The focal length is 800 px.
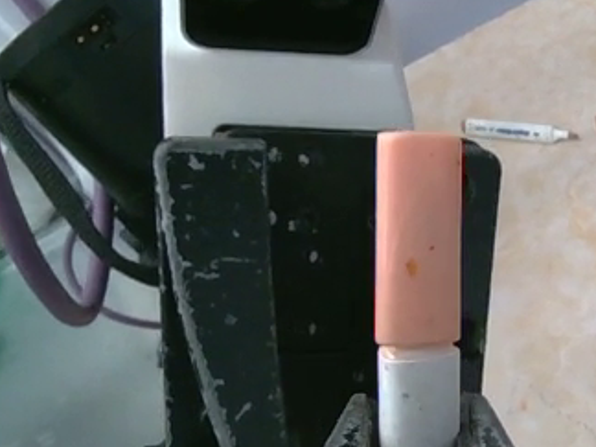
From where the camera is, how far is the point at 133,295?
747 mm

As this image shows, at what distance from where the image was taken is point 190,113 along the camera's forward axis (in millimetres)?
186

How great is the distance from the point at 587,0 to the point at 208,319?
0.619 metres

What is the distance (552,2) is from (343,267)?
23.87 inches

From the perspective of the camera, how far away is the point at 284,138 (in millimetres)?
176

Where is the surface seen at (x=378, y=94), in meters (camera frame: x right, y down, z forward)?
(0.019, -0.029, 0.185)

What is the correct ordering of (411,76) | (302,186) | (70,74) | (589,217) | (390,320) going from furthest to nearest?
1. (411,76)
2. (589,217)
3. (70,74)
4. (302,186)
5. (390,320)

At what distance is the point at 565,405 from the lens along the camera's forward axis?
404 millimetres

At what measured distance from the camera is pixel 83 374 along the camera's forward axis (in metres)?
0.705

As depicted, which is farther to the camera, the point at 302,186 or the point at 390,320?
the point at 302,186

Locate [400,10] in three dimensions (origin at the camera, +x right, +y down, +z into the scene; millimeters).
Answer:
(102, -207, 793)

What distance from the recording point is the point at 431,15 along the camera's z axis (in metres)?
0.795

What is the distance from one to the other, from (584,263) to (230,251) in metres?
0.358

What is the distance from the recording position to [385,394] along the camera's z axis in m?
0.115

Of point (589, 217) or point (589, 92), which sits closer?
point (589, 217)

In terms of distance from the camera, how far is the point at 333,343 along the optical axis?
180mm

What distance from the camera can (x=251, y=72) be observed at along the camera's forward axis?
185mm

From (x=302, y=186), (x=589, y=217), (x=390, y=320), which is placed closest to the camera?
(x=390, y=320)

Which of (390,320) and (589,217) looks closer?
(390,320)

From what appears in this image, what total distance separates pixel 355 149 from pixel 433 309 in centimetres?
7.1

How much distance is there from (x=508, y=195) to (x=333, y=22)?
1.323 feet

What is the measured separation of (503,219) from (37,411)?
0.426 metres

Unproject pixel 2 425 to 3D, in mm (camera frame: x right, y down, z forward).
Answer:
(-247, 174, 721)
